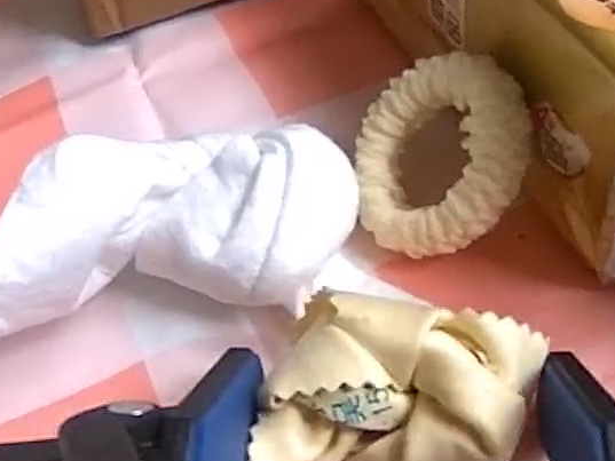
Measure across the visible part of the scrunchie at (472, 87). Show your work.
Actual size ≈ 4.4 cm
Edge pixels: (443, 55), (443, 253)
Size in pixels = 253 − 55 = 198 px
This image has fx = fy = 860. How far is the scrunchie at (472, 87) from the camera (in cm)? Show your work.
Distance = focal length × actual size / size in pixels = 860 × 4.4 / 198 = 19.1 cm
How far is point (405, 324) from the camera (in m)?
0.144
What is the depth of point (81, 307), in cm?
18.7
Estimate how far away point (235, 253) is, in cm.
16.8
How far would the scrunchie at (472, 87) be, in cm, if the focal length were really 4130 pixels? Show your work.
Distance = focal length × actual size / size in pixels = 4130 × 4.4 / 198 = 91.8 cm
